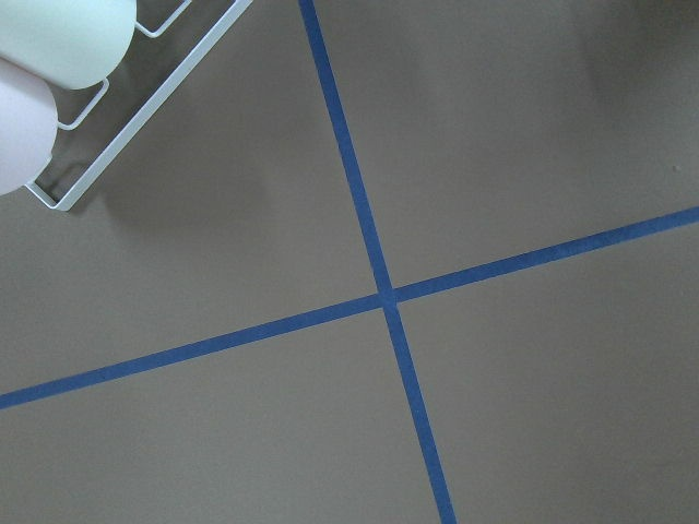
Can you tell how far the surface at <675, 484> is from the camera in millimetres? 332
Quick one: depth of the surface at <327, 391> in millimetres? 350
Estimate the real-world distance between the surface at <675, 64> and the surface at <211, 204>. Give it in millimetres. 327
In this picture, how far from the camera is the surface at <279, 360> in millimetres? 353
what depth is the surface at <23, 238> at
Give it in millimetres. 368
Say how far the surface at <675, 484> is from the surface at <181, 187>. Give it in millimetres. 389
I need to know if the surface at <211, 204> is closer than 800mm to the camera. Yes.
